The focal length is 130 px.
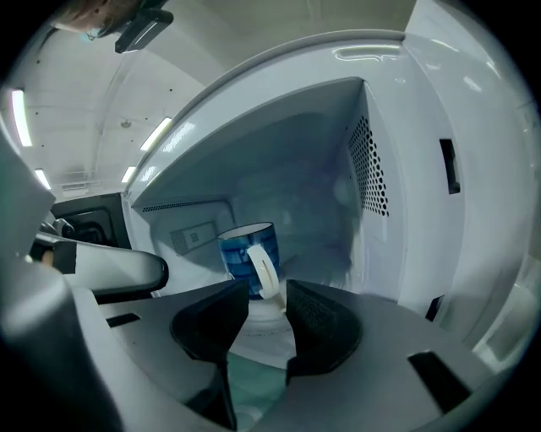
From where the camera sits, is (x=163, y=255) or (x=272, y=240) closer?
(x=272, y=240)

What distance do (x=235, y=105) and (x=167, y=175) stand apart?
8.8cm

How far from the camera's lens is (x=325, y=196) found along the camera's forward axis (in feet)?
0.91

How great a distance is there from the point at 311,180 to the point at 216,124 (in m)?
0.26

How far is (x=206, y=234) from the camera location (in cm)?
30.8

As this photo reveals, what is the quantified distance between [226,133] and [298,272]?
22.0cm

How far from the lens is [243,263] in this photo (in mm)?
131

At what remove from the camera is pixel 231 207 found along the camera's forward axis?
370 mm

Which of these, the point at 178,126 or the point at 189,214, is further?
the point at 189,214

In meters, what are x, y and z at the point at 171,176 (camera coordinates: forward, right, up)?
(0.100, -0.092, 0.037)

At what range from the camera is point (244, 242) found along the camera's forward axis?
0.13 metres

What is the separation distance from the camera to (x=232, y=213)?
371 mm

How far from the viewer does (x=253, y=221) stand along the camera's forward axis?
0.37m

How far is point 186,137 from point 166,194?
128mm

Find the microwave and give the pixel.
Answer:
(385, 110)

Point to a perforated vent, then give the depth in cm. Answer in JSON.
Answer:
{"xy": [372, 170], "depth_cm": 5.9}

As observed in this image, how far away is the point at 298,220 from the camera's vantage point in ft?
1.04

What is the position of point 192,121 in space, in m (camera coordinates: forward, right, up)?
(0.063, -0.048, 0.060)

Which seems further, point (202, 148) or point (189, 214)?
point (189, 214)
